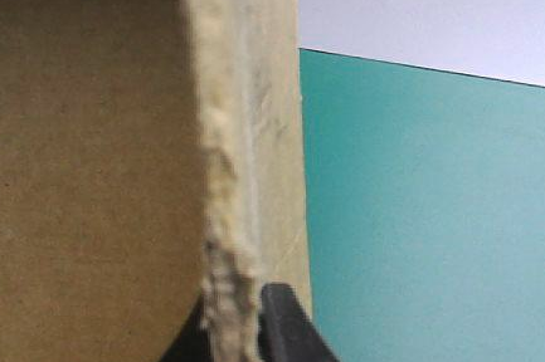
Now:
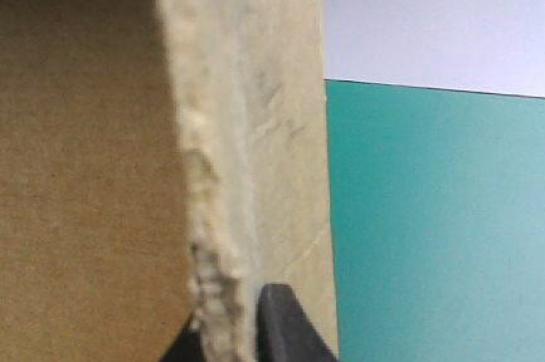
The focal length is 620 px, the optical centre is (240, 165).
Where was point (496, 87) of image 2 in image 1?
[445, 62]
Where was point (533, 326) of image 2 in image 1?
[513, 336]
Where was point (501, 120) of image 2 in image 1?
[483, 105]
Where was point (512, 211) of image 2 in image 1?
[493, 208]
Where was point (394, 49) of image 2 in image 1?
[345, 16]
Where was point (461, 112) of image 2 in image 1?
[440, 94]
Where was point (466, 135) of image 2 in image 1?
[445, 120]
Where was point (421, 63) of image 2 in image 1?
[371, 32]
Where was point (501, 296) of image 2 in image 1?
[480, 301]
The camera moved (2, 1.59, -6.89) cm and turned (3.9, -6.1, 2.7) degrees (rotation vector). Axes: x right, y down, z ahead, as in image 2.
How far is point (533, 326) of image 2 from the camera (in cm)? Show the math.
In image 1: (513, 336)
Lens distortion: small
Without the rotation = (513, 336) rotated by (-3.9, 6.1, -2.7) degrees = (613, 378)
Disparity in x = 613 - 533 = 80 px
Pixels from centre = 613 - 240 = 373 px
Depth = (focal length * move right - pixels from centre * move ahead) / disparity = (620 * 2 - 373 * (-6.89)) / 80 = (1240 - (-2569.97)) / 80 = 3809.97 / 80 = 47.6 cm
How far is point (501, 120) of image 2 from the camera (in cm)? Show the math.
In image 1: (483, 105)
Lens distortion: small
Without the rotation = (483, 105) rotated by (-3.9, 6.1, -2.7) degrees = (559, 132)
Disparity in x = 559 - 501 = 58 px
Pixels from centre = 559 - 240 = 319 px
Depth = (focal length * move right - pixels from centre * move ahead) / disparity = (620 * 2 - 319 * (-6.89)) / 58 = (1240 - (-2197.91)) / 58 = 3437.91 / 58 = 59.3 cm
